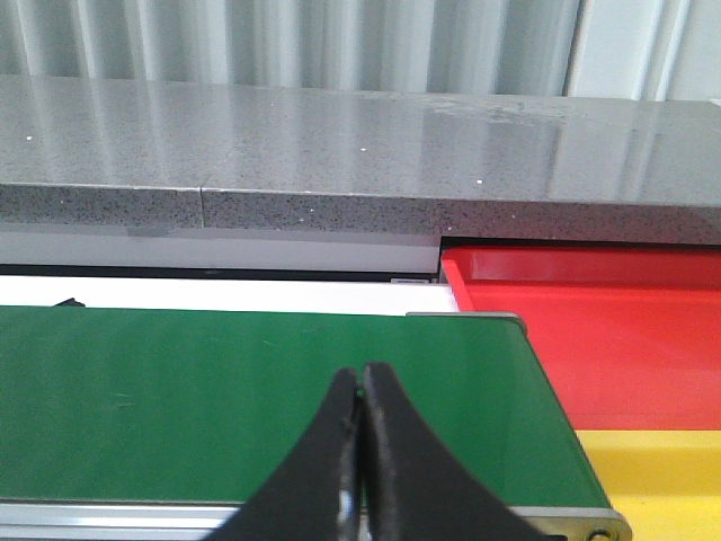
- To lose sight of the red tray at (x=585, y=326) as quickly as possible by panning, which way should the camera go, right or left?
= left
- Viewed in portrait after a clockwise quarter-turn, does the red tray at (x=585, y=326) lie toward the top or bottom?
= bottom
